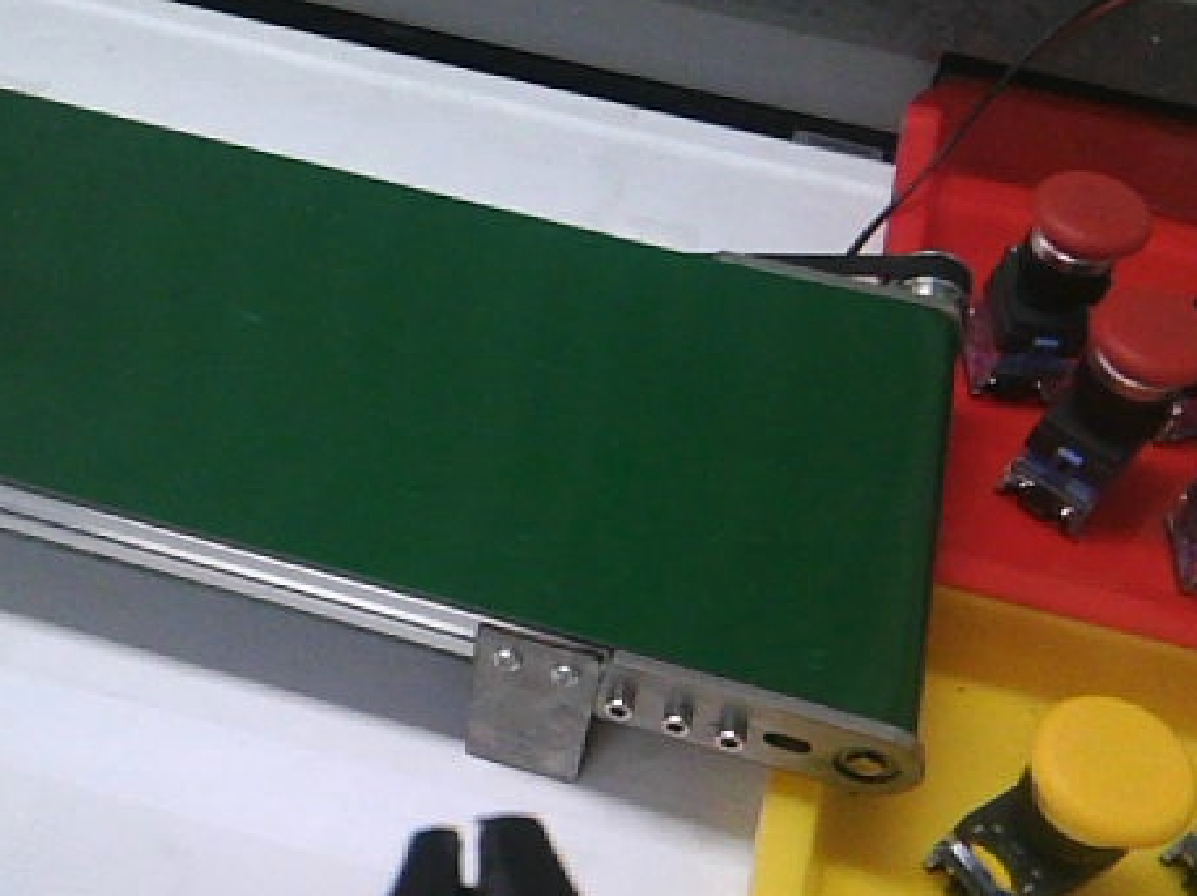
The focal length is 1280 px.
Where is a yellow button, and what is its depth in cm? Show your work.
Position in the image: (1114, 784)
Edge pixels: (1031, 773), (1193, 773)
Size in pixels = 1193 - 1031 = 162 px
Real size ~ 3.6 cm
Distance = focal length * real size / size in pixels = 1280 * 3.6 / 162 = 28.4 cm
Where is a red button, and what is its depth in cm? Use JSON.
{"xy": [1091, 212], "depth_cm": 41.0}
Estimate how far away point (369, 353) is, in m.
0.372
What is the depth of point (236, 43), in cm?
56.9
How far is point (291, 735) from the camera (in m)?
0.380
